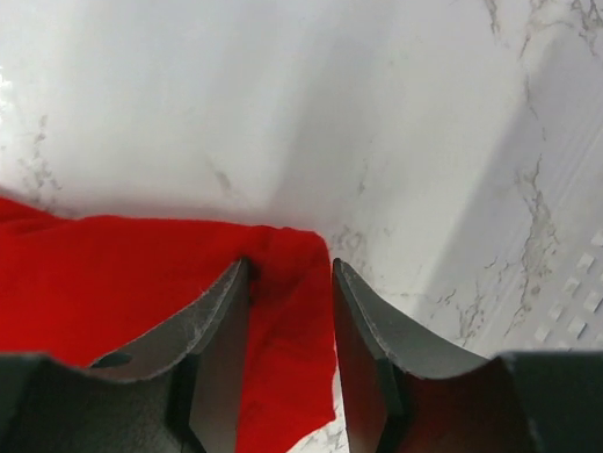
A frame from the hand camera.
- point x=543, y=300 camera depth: 0.19 m
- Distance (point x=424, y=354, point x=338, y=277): 0.06 m
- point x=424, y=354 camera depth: 0.08 m
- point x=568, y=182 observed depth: 0.18 m
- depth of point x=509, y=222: 0.18 m
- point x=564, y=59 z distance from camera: 0.17 m
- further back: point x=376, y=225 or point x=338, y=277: point x=376, y=225
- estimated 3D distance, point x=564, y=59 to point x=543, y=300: 0.09 m
